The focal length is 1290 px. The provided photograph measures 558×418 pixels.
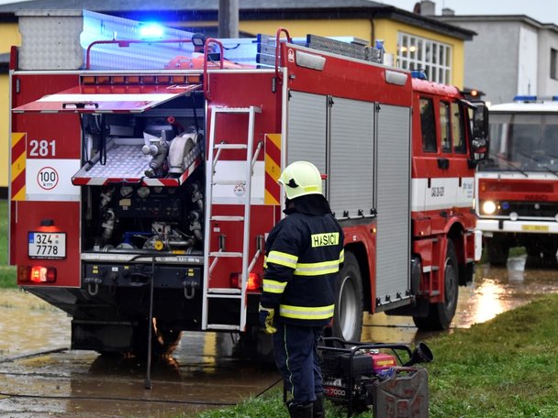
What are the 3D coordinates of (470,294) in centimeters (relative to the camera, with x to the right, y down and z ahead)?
(275, 123, 1851)

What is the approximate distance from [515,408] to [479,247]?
6.89 m

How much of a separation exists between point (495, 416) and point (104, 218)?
385cm

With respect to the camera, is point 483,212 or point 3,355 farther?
point 483,212

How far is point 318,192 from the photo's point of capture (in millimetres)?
8188

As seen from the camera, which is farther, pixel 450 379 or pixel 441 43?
pixel 441 43

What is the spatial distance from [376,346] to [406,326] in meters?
6.25

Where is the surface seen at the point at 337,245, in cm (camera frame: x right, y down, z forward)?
(37, 23, 828)

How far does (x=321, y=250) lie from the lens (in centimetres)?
811

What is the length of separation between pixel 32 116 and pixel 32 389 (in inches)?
89.2

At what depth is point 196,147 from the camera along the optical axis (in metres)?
10.3

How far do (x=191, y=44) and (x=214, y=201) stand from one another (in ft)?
5.69

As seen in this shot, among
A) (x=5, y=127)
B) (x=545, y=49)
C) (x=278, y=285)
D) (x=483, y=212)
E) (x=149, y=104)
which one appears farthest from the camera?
(x=545, y=49)

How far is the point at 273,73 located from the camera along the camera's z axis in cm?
1016

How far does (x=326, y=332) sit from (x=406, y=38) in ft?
98.9

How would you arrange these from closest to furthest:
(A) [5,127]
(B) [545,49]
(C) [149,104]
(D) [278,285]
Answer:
1. (D) [278,285]
2. (C) [149,104]
3. (A) [5,127]
4. (B) [545,49]

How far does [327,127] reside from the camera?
11.0m

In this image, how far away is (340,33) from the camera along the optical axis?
1462 inches

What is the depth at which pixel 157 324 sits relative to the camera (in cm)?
1130

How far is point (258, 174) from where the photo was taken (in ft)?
33.3

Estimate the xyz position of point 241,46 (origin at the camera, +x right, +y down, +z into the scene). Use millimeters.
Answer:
(-328, -1439, 11356)

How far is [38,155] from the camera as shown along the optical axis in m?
10.7
